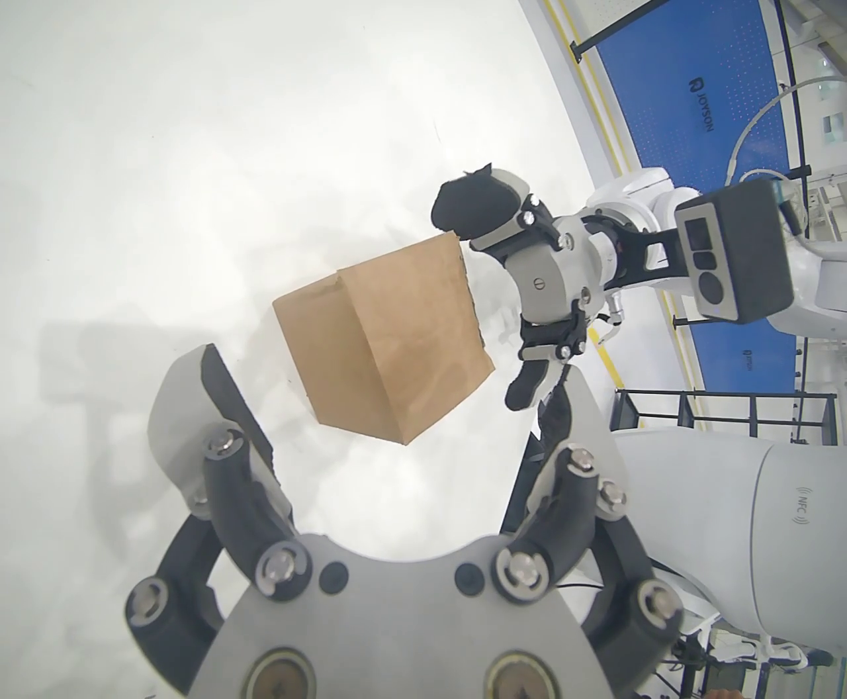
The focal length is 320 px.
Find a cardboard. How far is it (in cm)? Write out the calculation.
Location: (384, 338)
Endpoints: (362, 263), (421, 432)
Size in pixels = √((421 − 362)² + (432 − 263)²) = 179 px
Real size ≈ 7.9 cm
Depth = focal length × real size ÷ size in pixels = 320 × 7.9 ÷ 179 = 14.1 cm
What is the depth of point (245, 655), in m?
0.05
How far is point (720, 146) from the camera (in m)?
2.08
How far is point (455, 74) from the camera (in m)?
0.30
